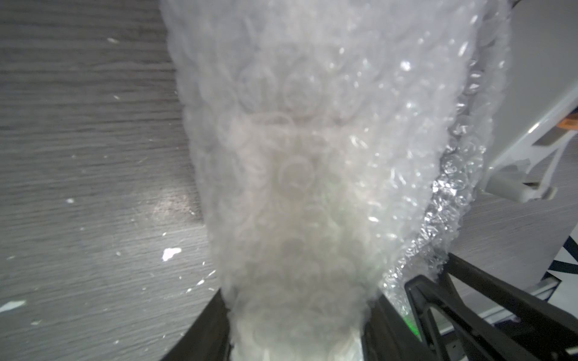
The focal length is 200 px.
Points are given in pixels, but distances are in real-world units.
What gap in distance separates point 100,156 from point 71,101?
0.068ft

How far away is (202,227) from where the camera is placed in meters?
0.110

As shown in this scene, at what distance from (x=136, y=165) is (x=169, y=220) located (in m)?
0.030

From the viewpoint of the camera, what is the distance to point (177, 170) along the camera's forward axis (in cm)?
9.6

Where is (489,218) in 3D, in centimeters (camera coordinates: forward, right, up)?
(19.1, 18.8, -3.8)

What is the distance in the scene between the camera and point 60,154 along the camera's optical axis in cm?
8.0

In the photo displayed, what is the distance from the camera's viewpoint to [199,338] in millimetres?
61

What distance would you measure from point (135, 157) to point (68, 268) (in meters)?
0.064

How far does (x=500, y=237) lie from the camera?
0.214m

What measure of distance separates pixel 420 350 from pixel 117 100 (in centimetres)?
13.1

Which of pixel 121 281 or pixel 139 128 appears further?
pixel 121 281

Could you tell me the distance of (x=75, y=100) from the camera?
76 mm

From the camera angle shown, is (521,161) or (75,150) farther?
(521,161)

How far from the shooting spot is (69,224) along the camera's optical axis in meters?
0.090

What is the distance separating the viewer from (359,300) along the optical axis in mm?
64

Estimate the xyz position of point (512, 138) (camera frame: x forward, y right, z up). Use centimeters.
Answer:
(10.1, 11.1, 1.8)

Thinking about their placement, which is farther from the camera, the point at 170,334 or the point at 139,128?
the point at 170,334
